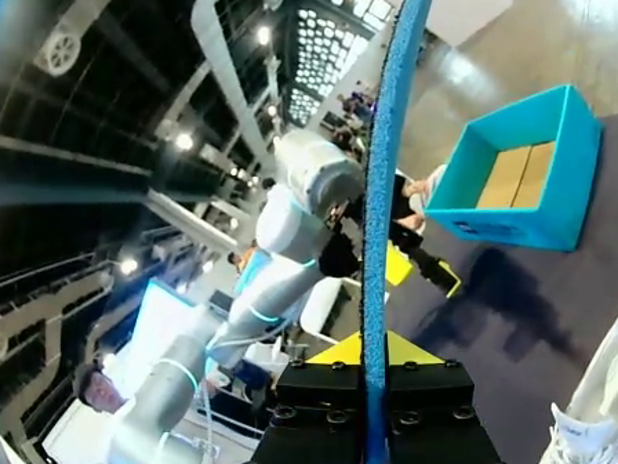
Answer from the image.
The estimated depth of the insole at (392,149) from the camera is 0.072 m.
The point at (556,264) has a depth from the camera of 0.367 m.
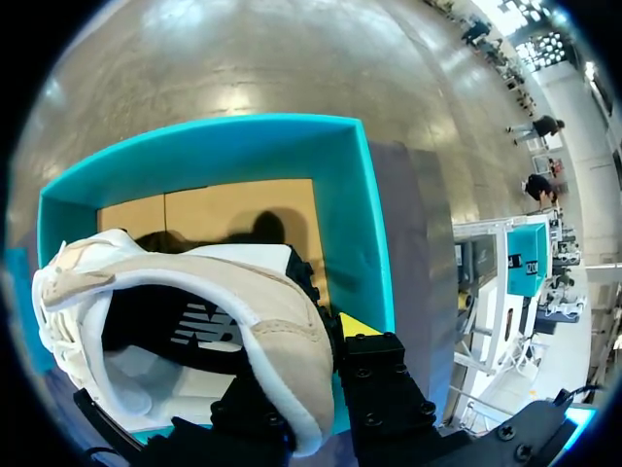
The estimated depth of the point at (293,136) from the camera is 0.160 m.
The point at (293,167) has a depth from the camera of 0.231 m.
